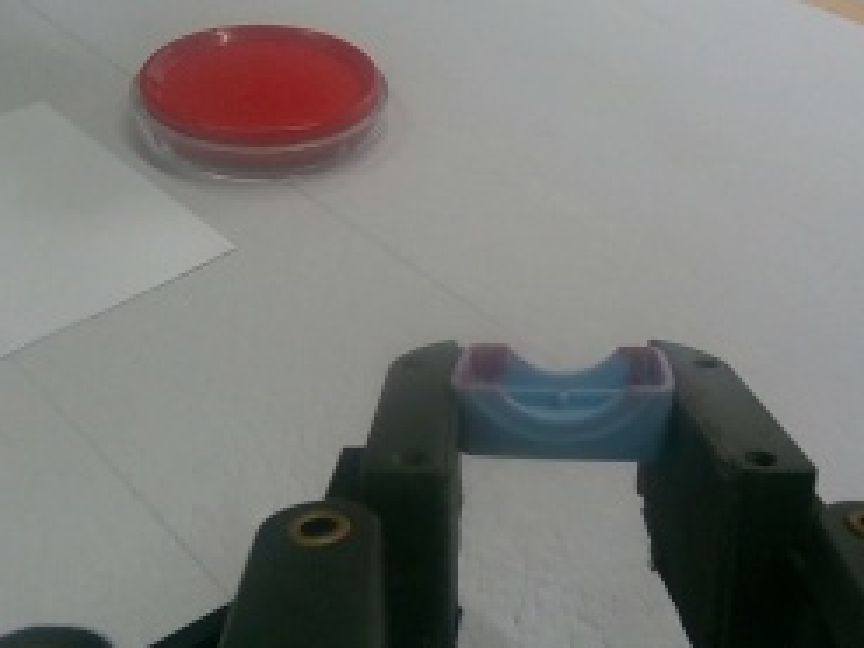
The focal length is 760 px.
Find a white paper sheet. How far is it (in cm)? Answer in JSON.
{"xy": [50, 232], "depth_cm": 20.4}
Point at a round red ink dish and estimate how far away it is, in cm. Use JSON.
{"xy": [260, 96], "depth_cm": 24.1}
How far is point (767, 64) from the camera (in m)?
0.326
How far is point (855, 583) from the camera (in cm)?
6.1
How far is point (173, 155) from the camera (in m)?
0.231
